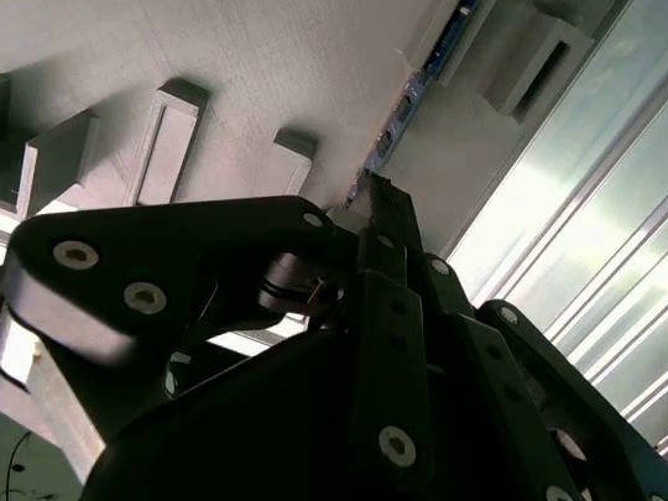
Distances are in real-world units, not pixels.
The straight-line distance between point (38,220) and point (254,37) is thirteen centimetres.
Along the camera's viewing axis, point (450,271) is thirteen centimetres out.
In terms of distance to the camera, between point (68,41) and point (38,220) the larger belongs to point (68,41).
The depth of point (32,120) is twenty centimetres.
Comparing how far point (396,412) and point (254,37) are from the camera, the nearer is point (396,412).
